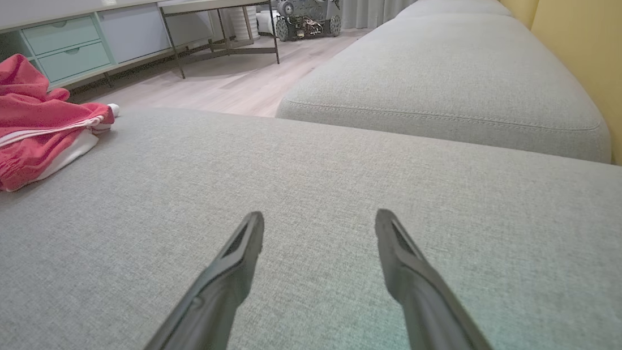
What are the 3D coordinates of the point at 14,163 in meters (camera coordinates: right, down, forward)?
(-0.270, -0.011, 0.249)

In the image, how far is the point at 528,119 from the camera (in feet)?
1.299

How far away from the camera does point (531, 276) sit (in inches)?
5.28

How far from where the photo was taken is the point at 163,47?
2.294 metres

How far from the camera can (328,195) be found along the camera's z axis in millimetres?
207

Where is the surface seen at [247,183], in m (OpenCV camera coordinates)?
(-0.053, 0.007, 0.231)

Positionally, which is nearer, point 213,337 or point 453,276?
point 213,337

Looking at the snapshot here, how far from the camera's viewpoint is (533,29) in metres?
1.040

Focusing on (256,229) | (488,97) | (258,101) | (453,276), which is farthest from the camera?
(258,101)

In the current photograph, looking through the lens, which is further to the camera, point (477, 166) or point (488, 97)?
point (488, 97)

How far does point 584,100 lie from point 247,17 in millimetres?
3152

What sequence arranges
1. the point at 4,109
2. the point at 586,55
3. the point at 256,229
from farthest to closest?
the point at 586,55
the point at 4,109
the point at 256,229

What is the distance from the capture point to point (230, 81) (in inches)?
76.36

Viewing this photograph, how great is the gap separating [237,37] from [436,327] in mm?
3431

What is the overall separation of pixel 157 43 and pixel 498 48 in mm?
2397

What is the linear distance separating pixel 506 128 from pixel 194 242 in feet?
1.433

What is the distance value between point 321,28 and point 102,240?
10.768ft

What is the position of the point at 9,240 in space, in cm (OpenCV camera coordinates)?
(-23.1, 5.0, 20.4)

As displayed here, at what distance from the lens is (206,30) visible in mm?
2592

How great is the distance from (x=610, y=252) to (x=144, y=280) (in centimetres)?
26.4

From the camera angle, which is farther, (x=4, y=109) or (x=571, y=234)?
(x=4, y=109)

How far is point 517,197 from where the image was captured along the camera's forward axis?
18.7 cm

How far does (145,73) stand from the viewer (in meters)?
2.384
